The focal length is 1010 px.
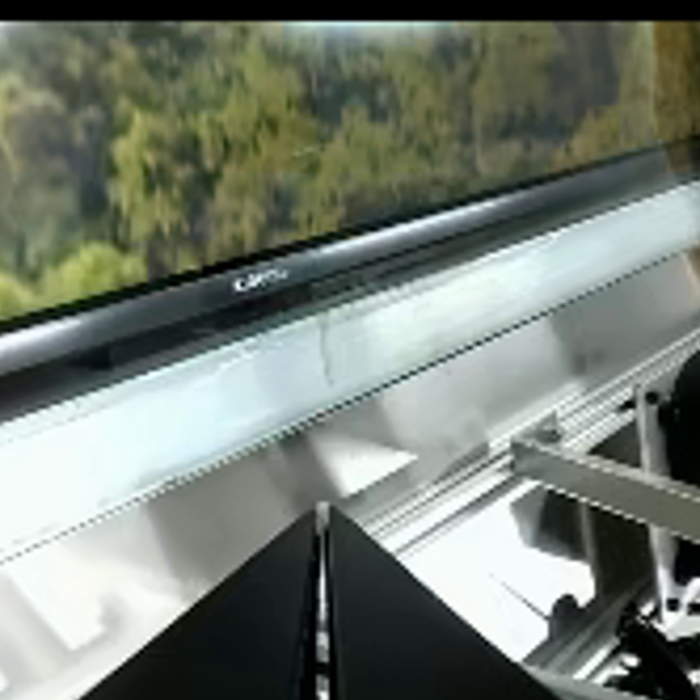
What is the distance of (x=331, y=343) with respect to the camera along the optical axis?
409 millimetres

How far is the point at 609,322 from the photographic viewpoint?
1.918ft

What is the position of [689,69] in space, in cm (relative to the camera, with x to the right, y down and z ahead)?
(22.5, -18.6, 68.8)

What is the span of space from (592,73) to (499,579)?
29.9 centimetres

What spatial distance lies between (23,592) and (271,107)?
21.0 centimetres

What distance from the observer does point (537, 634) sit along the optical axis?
0.529m

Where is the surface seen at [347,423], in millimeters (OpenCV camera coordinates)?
(-1, 31, 420)

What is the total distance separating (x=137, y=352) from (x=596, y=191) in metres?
0.334

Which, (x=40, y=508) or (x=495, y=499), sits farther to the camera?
(x=495, y=499)

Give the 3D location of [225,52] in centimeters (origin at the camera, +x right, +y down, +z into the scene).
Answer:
(-4.7, -11.3, 38.7)

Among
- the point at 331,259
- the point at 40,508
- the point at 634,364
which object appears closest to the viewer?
the point at 40,508

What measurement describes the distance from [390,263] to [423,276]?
18 millimetres

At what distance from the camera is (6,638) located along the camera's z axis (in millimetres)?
305

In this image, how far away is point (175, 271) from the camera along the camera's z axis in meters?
0.376

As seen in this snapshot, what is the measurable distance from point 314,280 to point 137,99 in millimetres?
108

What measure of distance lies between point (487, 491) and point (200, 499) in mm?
155

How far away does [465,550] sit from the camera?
479 mm

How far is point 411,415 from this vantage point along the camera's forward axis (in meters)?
0.453

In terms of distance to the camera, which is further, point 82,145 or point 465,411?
point 465,411

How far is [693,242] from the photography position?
65.8cm

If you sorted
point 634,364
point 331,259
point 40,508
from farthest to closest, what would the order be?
point 634,364
point 331,259
point 40,508

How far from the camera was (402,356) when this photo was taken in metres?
0.442

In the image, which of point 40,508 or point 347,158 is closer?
point 40,508
